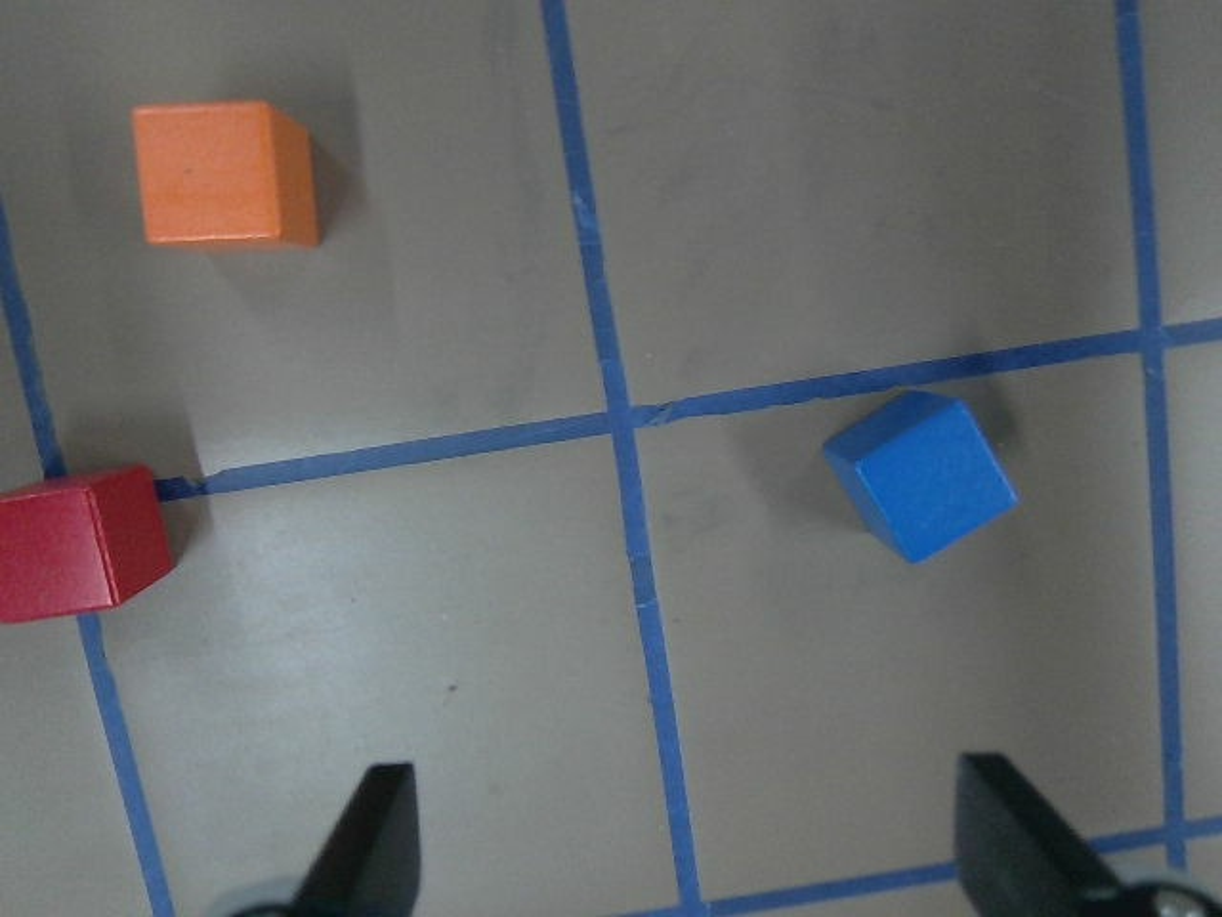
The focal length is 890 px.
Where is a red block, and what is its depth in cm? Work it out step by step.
Position in the image: (83, 539)
Opposite edges: (67, 477), (89, 609)
Apparent span = √((89 - 67)² + (609 - 477)²) = 134 px
Real span ≈ 5.2 cm
Depth = focal length × real span / apparent span = 890 × 5.2 / 134 = 34.5 cm
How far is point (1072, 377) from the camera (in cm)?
39.3
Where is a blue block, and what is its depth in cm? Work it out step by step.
Position in the image: (919, 469)
Opposite edges: (882, 408), (959, 538)
Apparent span = √((959 - 882)² + (538 - 408)²) = 151 px
Real span ≈ 6.3 cm
Depth = focal length × real span / apparent span = 890 × 6.3 / 151 = 37.1 cm
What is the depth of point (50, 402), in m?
0.378
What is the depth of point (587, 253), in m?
0.377
